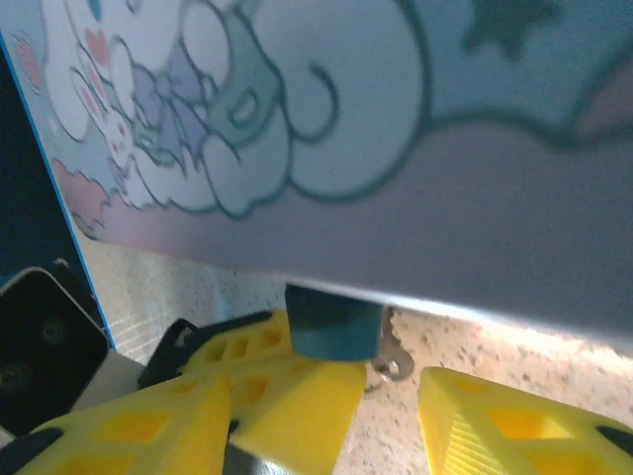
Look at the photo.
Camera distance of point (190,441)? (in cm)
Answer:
7 centimetres.
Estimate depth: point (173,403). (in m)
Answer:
Roughly 0.07 metres.
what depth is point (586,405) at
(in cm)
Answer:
Point (586,405) sits about 10 centimetres away.
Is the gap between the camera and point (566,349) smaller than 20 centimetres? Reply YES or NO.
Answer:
YES
